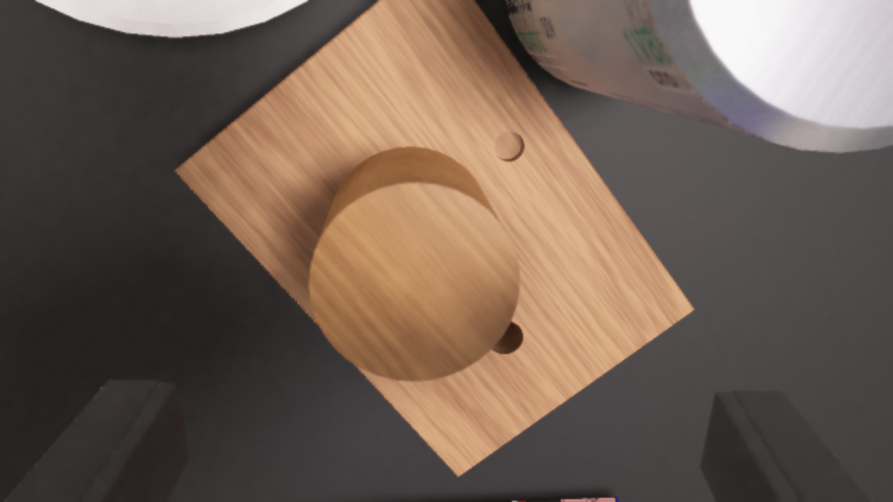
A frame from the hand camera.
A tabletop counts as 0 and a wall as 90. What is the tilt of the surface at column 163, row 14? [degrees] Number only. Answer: 63
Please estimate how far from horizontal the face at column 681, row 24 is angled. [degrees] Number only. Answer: 45
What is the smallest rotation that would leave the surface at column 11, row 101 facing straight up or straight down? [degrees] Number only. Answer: 0
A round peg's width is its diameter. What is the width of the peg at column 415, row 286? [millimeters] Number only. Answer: 46
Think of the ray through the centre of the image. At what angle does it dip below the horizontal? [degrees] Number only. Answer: 72
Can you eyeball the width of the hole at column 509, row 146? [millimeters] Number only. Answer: 9
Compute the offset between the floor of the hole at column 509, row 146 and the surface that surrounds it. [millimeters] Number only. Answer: 5
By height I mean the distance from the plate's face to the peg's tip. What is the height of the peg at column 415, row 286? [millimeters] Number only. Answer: 51
